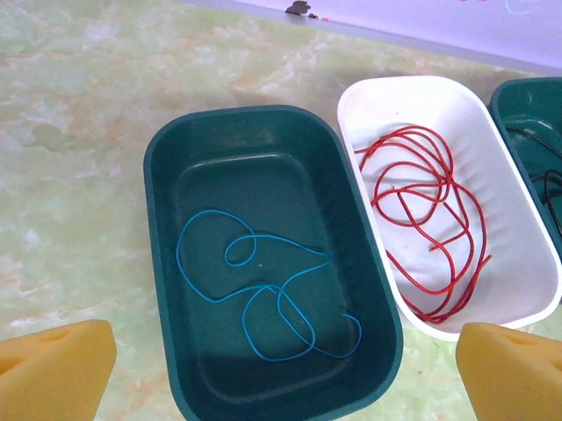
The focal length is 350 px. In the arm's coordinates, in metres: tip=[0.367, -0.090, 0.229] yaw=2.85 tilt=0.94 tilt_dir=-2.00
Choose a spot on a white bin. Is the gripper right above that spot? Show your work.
White bin: pixel (412, 83)
Spot straight below the gripper: (238, 346)
Offset right in the image: about 0.157 m
Offset up in the image: about 0.251 m
Image right, in the arm's axes = (cos(yaw), sin(yaw)) = (cos(2.85), sin(2.85)) = (-0.958, 0.287)
Image up, in the arm's axes = (-sin(yaw), cos(yaw)) = (-0.287, -0.958)
Move = offset right * image right + offset up * image up = 0.157 * (-0.958, 0.287) + 0.251 * (-0.287, -0.958) = (-0.222, -0.195) m
Target = tip + move = (0.367, -0.090) + (-0.222, -0.195) = (0.145, -0.285) m
Distance to move = sqrt((-0.222)^2 + (-0.195)^2) = 0.295 m
Lined up (within 0.02 m)? 0.295 >= 0.02, so no
